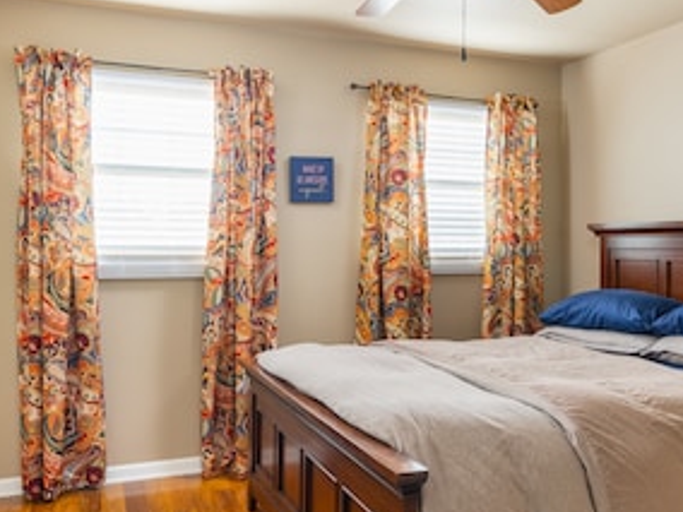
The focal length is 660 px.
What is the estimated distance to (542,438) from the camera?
1.92 m

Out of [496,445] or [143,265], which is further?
[143,265]

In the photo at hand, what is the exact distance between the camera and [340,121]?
408cm

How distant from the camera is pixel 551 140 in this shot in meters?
4.68

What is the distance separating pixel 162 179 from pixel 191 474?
1.69 m

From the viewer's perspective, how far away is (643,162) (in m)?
4.05

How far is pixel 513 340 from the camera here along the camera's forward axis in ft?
11.5

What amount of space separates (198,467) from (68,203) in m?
1.64

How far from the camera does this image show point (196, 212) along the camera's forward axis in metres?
3.81

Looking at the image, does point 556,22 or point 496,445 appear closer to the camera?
point 496,445

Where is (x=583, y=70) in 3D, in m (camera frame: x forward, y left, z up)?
(4.50, -1.67, 1.27)

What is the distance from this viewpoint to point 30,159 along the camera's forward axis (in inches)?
134

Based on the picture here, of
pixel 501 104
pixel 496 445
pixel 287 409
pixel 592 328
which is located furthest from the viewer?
pixel 501 104

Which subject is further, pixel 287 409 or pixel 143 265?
pixel 143 265

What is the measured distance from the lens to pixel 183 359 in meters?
3.79

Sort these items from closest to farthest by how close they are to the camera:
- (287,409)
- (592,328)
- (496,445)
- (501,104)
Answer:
(496,445), (287,409), (592,328), (501,104)

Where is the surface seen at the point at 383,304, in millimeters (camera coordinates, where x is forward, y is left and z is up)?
(4117, -267, -300)

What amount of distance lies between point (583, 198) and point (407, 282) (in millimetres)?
1446

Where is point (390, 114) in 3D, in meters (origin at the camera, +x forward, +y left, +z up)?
(4.08, -0.31, 0.88)

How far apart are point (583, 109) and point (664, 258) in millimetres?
1303

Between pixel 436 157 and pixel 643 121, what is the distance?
129 centimetres

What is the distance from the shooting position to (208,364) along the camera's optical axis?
371 centimetres

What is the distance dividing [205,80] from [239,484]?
2.28 m
